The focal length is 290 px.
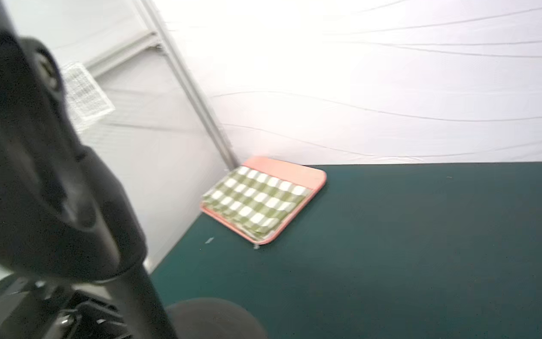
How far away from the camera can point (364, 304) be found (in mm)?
394

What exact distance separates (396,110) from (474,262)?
277 mm

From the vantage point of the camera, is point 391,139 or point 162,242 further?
point 162,242

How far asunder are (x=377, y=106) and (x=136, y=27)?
0.561 meters

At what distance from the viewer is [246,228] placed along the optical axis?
1.987 feet

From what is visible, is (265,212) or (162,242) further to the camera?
(162,242)

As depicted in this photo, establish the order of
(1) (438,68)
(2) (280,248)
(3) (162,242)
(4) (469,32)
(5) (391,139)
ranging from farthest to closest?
(3) (162,242) → (5) (391,139) → (2) (280,248) → (1) (438,68) → (4) (469,32)

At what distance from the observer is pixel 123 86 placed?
669mm

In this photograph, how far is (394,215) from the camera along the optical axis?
0.498m

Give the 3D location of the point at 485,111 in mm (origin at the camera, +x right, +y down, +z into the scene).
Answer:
(335, -81, 476)

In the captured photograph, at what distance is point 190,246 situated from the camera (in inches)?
26.33

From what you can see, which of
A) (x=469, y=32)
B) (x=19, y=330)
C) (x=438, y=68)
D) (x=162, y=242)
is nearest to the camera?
(x=19, y=330)

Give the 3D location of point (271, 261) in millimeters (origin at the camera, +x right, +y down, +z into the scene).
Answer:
(1, 162, 528)

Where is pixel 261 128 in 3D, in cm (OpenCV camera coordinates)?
(-2.5, -9.7, 77.3)

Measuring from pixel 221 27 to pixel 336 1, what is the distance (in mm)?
264

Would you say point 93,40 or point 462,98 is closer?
point 462,98

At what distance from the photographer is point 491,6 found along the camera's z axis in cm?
40.6

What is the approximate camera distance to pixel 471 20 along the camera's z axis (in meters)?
0.424

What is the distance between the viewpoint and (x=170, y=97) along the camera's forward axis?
0.754 m

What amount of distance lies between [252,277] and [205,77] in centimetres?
50.3

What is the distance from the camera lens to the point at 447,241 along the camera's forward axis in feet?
1.382

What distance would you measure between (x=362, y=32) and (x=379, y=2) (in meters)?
0.047

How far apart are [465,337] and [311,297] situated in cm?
19.6
